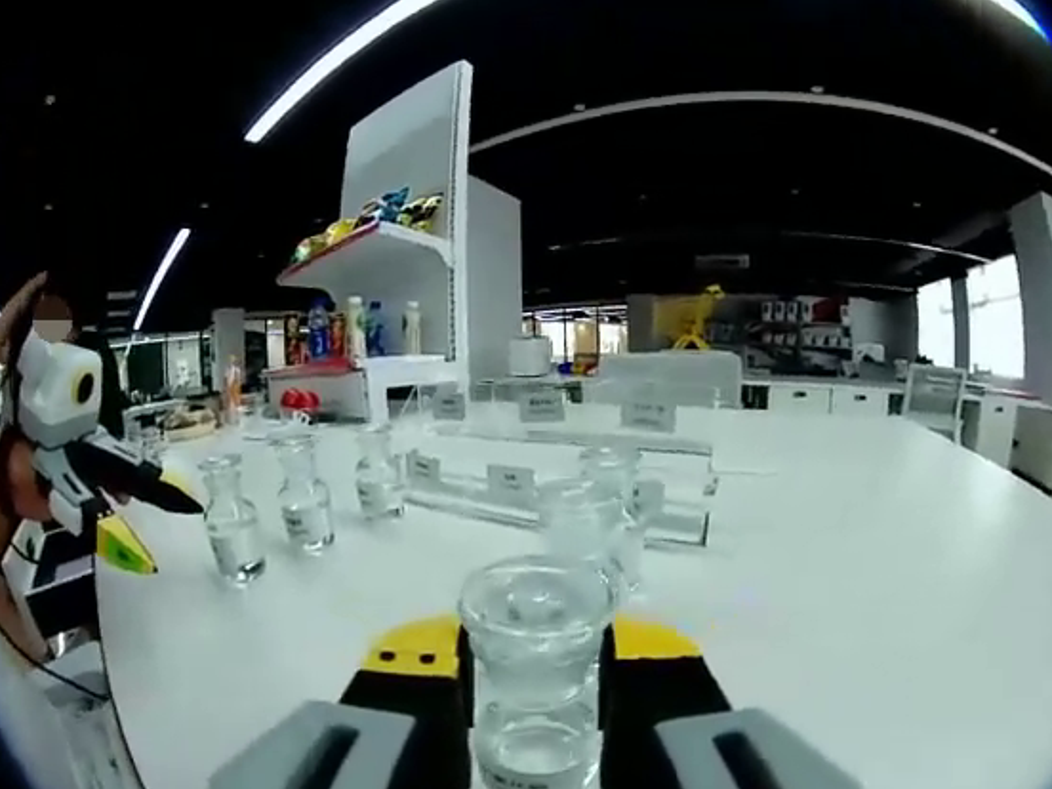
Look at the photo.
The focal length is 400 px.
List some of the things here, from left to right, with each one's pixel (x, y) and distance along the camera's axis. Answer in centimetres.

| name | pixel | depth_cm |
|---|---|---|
| white display shelf | [378, 260] | 114.0 |
| white chair | [687, 378] | 112.1 |
| yellow robot figure | [694, 338] | 246.8 |
| white cabinet | [782, 397] | 202.4 |
| white cabinet | [847, 401] | 182.1 |

